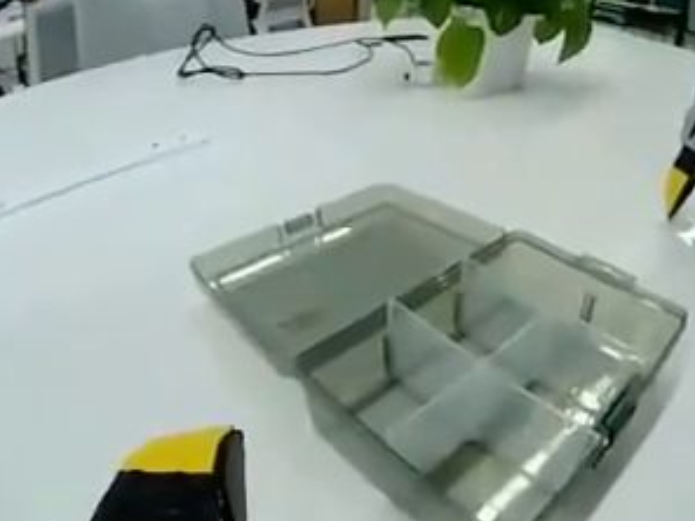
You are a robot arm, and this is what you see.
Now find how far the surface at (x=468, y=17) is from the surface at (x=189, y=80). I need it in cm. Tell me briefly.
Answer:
Roughly 46.0 cm in a straight line.
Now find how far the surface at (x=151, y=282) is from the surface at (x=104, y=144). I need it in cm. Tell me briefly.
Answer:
Roughly 30.8 cm in a straight line.
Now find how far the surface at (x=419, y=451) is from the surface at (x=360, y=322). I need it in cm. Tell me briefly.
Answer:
Roughly 6.5 cm in a straight line.
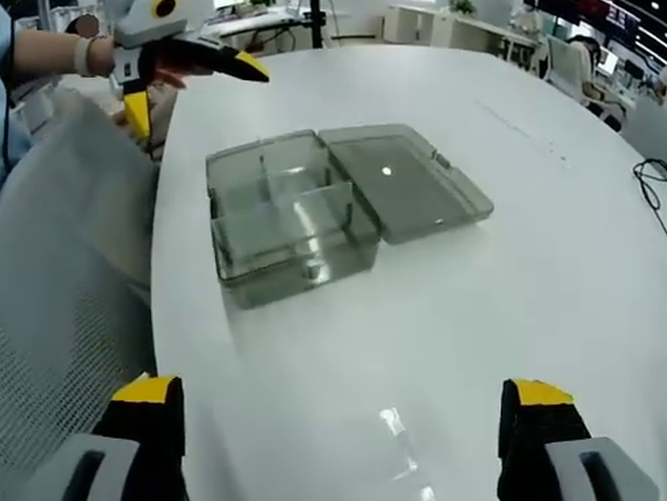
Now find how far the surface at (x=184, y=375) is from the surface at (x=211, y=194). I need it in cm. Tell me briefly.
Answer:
Roughly 14.7 cm in a straight line.
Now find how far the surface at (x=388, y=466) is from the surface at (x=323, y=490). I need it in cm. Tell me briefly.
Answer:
Roughly 4.3 cm in a straight line.
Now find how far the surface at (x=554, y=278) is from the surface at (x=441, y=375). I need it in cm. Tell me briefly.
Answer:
Roughly 15.6 cm in a straight line.
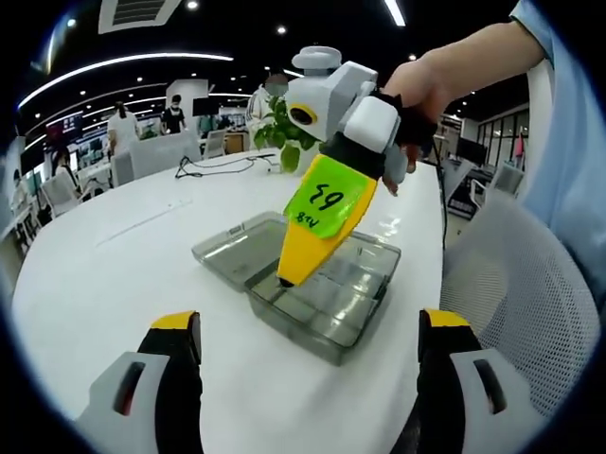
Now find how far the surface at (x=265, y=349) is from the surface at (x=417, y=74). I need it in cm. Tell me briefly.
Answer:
Roughly 27.8 cm in a straight line.
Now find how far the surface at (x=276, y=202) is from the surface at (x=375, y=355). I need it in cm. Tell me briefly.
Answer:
Roughly 39.0 cm in a straight line.
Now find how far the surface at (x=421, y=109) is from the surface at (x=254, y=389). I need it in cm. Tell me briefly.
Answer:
Roughly 27.2 cm in a straight line.
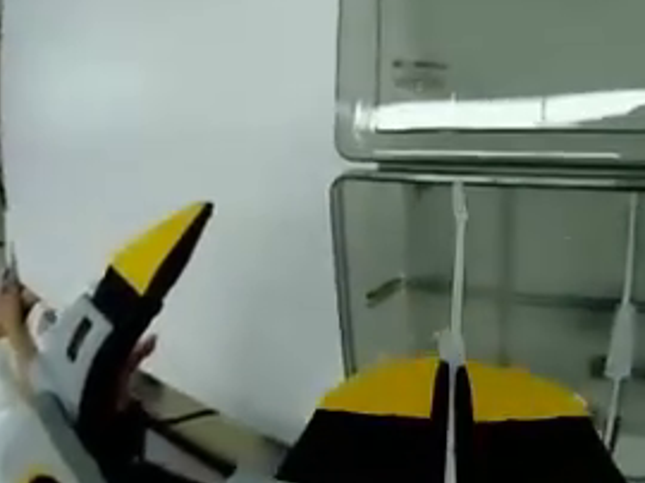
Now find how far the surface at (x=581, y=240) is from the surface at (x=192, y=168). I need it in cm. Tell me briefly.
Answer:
Roughly 23.3 cm in a straight line.
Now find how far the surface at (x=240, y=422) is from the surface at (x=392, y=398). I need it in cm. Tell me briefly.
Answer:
Roughly 29.0 cm in a straight line.
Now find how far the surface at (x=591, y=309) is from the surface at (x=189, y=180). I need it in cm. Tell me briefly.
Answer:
Roughly 24.4 cm in a straight line.
